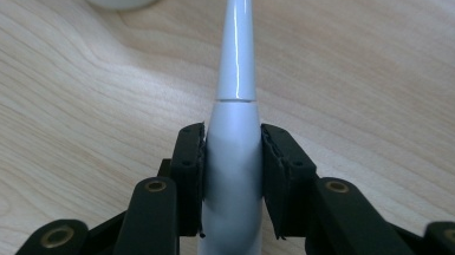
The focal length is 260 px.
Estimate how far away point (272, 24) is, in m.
0.142
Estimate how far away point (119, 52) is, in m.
0.144
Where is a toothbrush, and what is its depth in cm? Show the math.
Location: (229, 243)
Endpoints: (209, 128), (259, 129)
Apparent size = √((259 − 209)² + (129 − 128)²) = 50 px
Actual size ≈ 1.8 cm
Distance from the camera = focal length × actual size ÷ apparent size = 260 × 1.8 ÷ 50 = 9.4 cm
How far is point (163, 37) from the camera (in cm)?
14.4
